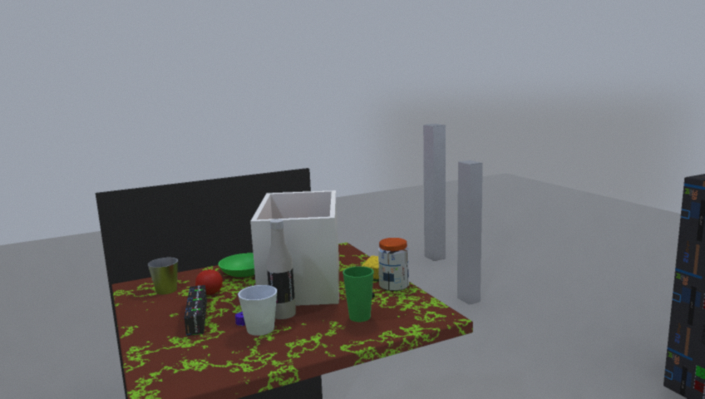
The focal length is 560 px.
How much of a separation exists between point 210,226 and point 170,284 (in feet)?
1.79

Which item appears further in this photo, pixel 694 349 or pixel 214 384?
pixel 694 349

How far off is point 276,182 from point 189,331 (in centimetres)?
91.8

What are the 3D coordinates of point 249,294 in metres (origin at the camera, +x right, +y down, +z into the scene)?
(-0.234, 0.217, 1.280)

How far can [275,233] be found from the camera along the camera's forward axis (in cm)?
128.3

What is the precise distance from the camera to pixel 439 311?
1.32 meters

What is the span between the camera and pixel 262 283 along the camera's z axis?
137.4cm

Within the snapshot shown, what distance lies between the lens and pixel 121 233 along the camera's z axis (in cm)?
189.2

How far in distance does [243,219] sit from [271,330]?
0.87m

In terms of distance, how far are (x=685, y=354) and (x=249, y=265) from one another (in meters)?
2.04

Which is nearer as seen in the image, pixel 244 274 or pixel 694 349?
pixel 244 274

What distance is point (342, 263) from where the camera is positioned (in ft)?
5.47

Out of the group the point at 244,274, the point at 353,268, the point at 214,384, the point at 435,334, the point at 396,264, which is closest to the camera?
the point at 214,384

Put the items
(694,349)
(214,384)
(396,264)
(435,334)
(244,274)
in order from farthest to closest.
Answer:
1. (694,349)
2. (244,274)
3. (396,264)
4. (435,334)
5. (214,384)

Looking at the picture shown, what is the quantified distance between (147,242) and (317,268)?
2.752 ft

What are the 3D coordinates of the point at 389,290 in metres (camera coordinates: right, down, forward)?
(0.095, 0.235, 1.450)

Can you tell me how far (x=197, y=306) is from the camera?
4.244 ft

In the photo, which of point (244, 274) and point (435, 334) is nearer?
point (435, 334)

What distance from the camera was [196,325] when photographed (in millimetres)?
1249

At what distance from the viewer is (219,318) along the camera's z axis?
52.41 inches

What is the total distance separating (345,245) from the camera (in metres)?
1.83

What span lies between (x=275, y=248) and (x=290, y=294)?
4.58 inches

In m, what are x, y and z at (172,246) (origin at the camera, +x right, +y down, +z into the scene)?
(-0.631, 0.165, 1.973)
